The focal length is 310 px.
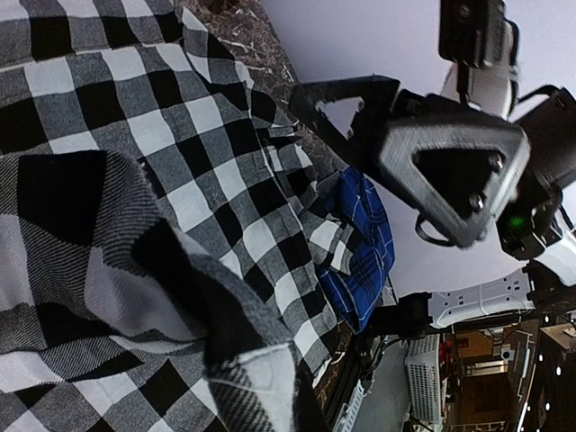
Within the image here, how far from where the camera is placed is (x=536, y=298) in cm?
35.2

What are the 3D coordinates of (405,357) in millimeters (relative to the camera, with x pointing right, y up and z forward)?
(379, -425, 818)

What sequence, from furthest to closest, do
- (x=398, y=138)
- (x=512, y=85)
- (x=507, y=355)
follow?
1. (x=507, y=355)
2. (x=512, y=85)
3. (x=398, y=138)

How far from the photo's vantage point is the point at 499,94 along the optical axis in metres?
0.142

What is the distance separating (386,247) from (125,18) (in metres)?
0.595

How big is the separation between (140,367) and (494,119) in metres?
0.282

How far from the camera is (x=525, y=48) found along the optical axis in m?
0.411

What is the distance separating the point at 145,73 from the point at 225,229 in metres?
0.184

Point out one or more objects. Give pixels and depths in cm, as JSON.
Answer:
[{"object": "dark marbled table", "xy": [265, 46], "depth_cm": 49.8}, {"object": "blue plaid shirt", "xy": [367, 267], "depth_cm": 49.1}]

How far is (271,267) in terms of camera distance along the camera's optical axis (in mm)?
369

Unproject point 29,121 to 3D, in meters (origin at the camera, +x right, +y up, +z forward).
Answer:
(-0.186, 0.071, 0.169)

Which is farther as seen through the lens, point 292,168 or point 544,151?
point 292,168

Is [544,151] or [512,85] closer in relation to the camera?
[512,85]

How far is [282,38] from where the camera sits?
61.5 cm

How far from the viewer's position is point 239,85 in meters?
0.356

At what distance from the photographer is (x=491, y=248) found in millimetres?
633

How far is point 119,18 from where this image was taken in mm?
248

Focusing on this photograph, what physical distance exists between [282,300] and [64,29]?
1.239 feet
